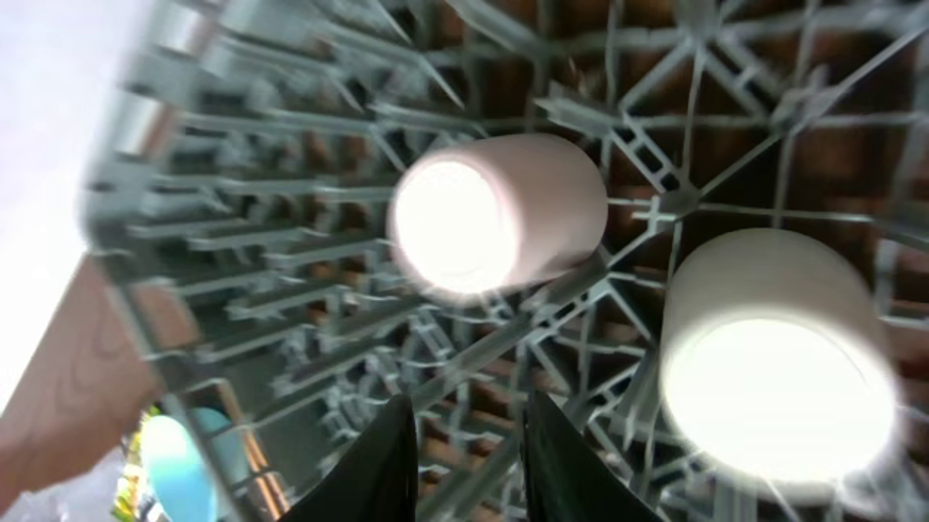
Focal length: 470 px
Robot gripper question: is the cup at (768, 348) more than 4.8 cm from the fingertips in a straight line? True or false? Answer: true
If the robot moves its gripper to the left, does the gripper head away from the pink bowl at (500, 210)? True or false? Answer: true
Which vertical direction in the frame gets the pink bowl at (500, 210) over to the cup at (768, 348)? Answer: down
